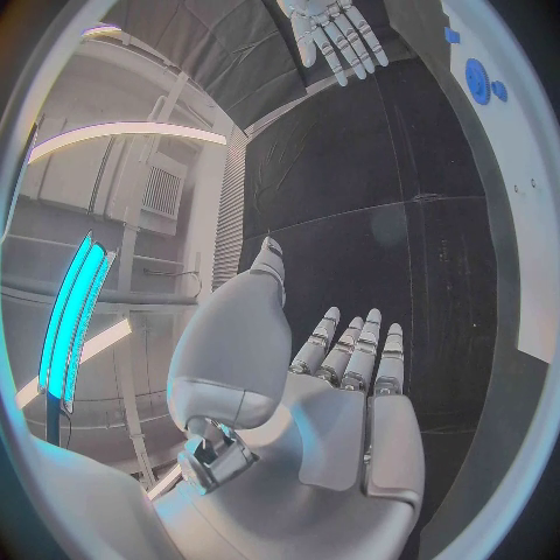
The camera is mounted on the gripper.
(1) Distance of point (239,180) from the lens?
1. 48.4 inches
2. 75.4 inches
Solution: 1.
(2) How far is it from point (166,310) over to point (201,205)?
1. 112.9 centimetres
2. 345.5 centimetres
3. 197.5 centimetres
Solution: 1.
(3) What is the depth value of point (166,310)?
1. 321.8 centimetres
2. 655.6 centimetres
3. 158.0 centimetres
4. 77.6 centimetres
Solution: 3.
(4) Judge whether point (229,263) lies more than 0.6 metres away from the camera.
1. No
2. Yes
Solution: 2.
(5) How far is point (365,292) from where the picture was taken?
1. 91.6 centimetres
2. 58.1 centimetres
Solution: 2.
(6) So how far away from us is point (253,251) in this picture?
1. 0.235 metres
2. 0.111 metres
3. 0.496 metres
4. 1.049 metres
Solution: 4.
